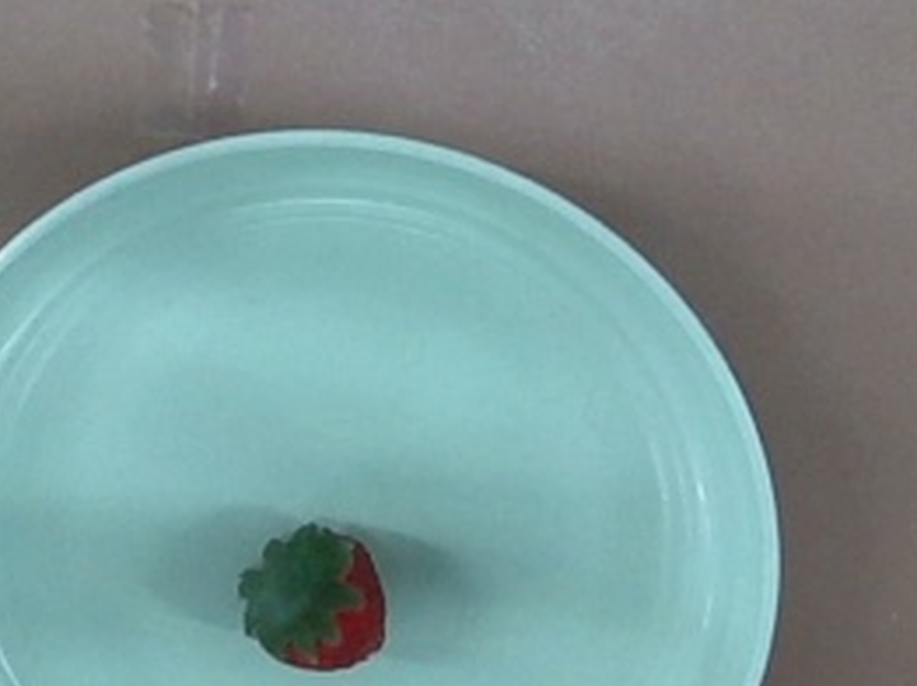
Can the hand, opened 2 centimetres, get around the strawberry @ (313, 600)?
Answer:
No.
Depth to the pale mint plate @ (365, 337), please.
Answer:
30.1 centimetres.
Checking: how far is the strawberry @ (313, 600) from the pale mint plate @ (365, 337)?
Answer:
5.8 centimetres.
